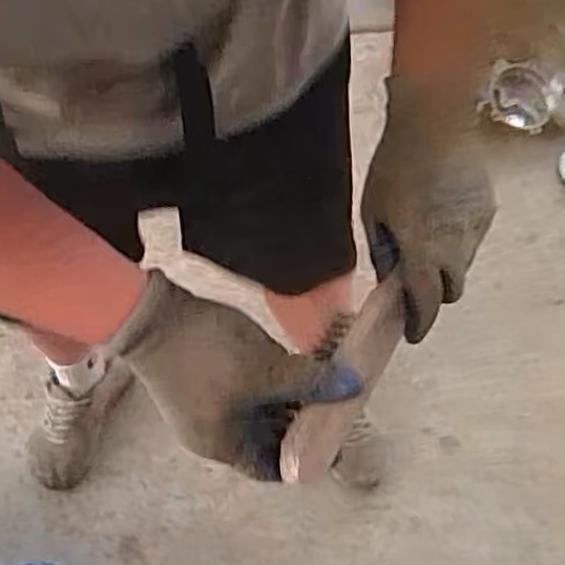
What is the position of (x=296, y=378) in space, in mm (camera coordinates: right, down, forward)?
(9, 59, 429)

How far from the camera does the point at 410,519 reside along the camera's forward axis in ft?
4.012

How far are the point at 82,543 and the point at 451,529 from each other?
666 mm

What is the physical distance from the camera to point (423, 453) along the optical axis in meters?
1.274

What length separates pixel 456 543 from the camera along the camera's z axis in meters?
1.209

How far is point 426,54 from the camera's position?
496 millimetres

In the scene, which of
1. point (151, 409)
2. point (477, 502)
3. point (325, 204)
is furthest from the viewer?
point (151, 409)

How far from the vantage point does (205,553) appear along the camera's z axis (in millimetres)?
1223

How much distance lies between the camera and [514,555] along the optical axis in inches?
47.34

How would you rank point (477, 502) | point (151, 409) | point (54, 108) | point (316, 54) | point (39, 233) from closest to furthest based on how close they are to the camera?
1. point (39, 233)
2. point (54, 108)
3. point (316, 54)
4. point (477, 502)
5. point (151, 409)

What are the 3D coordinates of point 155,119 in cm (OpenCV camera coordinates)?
(-10.0, -12.8, 60.4)

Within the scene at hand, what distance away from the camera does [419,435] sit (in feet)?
4.203

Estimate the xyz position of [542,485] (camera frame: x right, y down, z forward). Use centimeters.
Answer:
(49.3, 38.4, 126.3)

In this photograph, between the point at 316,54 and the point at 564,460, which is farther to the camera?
the point at 564,460

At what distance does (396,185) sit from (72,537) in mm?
1036

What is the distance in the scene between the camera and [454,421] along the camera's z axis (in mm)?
1303

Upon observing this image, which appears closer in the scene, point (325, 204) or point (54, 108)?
point (54, 108)

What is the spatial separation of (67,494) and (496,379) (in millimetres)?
843

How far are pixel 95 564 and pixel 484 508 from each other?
2.335 ft

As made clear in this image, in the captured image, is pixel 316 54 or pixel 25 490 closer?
pixel 316 54

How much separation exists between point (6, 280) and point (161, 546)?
3.126 feet

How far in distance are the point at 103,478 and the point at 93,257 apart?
99.8 cm

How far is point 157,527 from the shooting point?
1251 millimetres
